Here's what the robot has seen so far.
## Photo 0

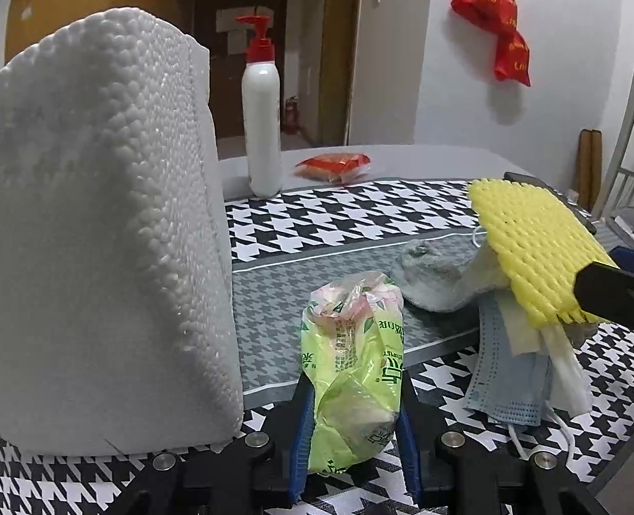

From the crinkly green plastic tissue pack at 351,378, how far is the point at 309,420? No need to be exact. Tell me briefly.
approx 2 cm
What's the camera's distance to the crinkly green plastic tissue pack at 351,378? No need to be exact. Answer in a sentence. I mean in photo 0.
It's roughly 10 cm from the lens.
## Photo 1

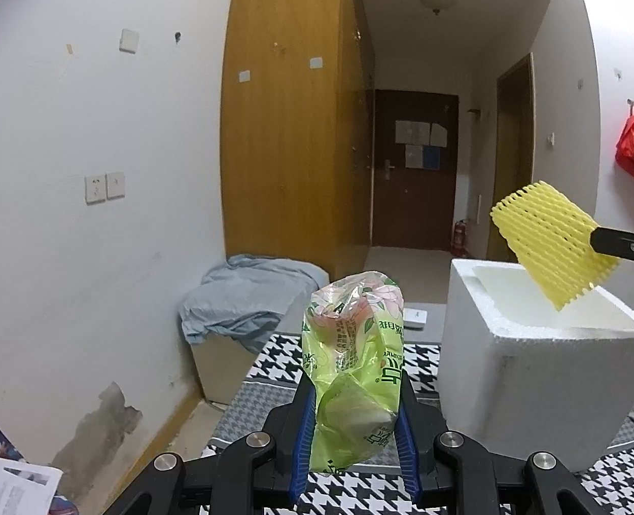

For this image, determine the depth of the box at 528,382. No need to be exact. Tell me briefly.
Around 16 cm.
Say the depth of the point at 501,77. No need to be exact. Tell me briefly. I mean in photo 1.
212 cm from the camera.
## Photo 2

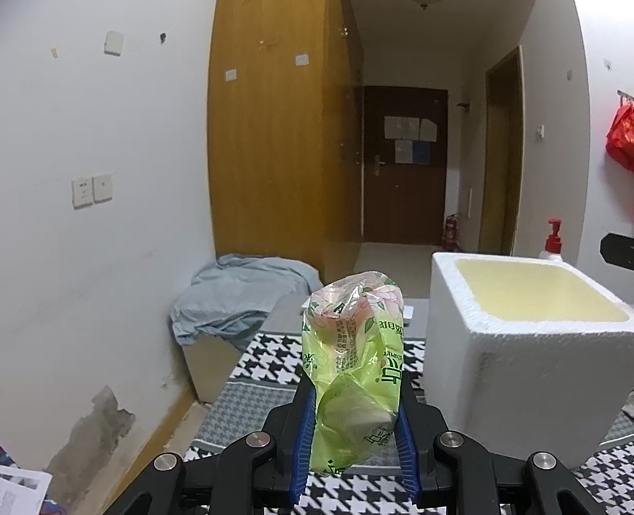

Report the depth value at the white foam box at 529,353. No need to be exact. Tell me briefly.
15 cm, roughly.
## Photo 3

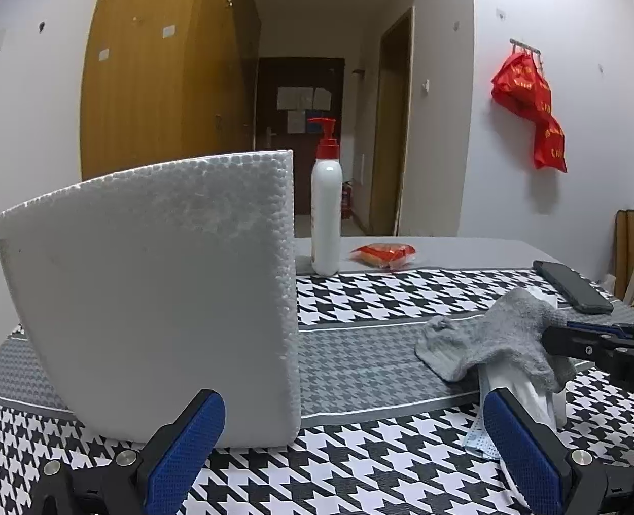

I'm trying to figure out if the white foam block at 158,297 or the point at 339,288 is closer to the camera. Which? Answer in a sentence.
The white foam block at 158,297 is nearer.
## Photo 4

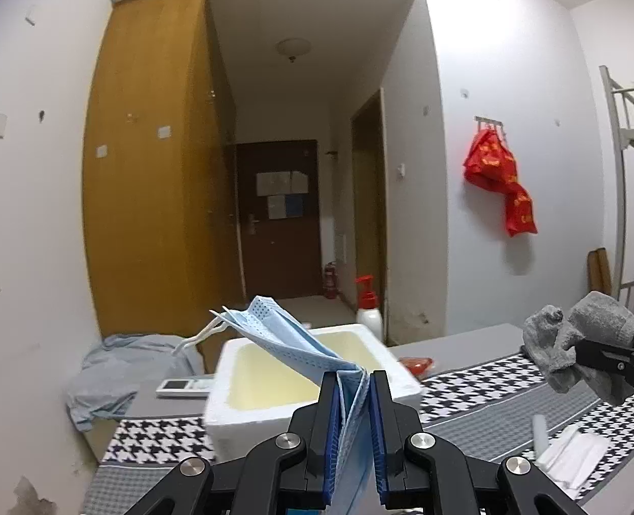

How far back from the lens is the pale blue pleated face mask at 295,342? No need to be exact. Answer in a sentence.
The pale blue pleated face mask at 295,342 sits about 13 cm away.
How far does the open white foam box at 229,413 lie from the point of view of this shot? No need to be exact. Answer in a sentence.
I'd estimate 21 cm.
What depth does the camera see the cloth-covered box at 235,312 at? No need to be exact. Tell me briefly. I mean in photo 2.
About 112 cm.
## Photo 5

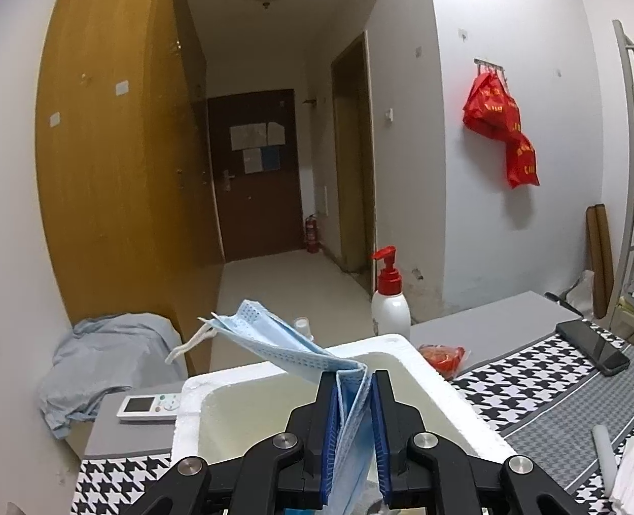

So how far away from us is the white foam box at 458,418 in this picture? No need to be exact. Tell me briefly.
Maybe 14 cm.
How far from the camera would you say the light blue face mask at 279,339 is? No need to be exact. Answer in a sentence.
It's roughly 14 cm from the lens.
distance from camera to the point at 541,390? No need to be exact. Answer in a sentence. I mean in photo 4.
It's about 41 cm away.
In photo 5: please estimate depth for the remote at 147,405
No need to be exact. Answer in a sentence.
That's 37 cm.
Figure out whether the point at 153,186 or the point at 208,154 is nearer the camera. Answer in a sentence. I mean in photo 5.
Pretty sure it's the point at 153,186.
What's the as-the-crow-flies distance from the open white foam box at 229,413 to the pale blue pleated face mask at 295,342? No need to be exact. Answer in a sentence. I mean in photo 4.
It's about 13 cm.
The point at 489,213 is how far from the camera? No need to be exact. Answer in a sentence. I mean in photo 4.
It's roughly 149 cm from the lens.
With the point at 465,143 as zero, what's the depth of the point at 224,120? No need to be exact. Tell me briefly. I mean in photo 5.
Approximately 211 cm.
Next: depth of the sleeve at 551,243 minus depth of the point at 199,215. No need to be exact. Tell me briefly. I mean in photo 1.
Estimated -118 cm.
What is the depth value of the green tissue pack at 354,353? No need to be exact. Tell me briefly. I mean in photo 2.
Somewhere near 11 cm.
